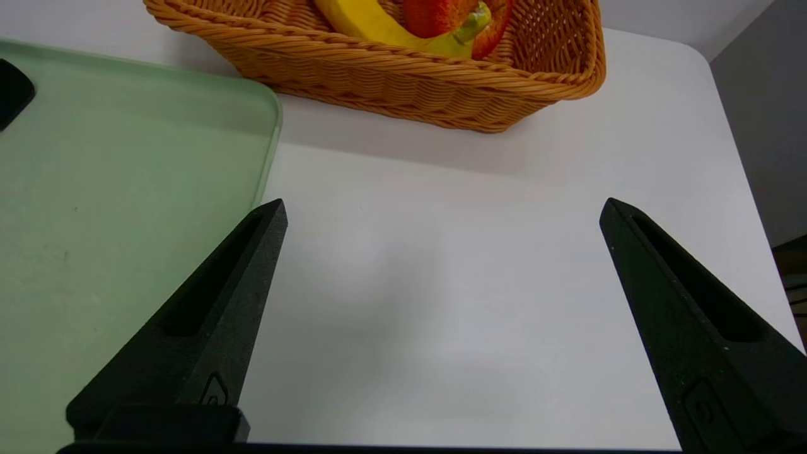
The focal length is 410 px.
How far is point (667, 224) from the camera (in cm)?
33.0
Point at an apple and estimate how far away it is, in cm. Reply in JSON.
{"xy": [435, 21], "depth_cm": 29.2}
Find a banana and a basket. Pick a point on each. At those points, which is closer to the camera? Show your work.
Banana: at (360, 19), depth ≈ 31.7 cm
Basket: at (273, 35), depth ≈ 24.0 cm
Comparison: 24.0 < 31.7
Answer: basket
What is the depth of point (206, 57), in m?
0.339
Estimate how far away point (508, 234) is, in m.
0.304
